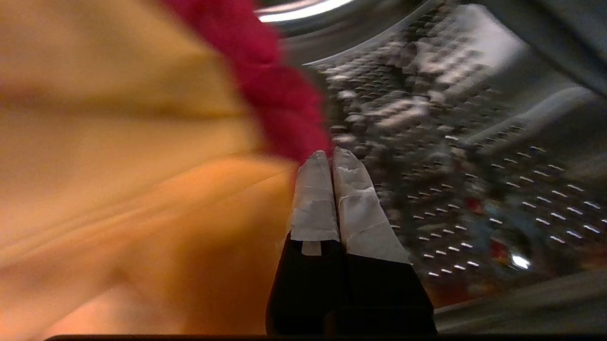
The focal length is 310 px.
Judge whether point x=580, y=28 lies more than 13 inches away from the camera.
No

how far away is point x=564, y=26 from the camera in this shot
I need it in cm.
22.8 centimeters

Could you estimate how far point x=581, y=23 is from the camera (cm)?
21.5 centimeters

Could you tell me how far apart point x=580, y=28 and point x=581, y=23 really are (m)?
0.003 meters

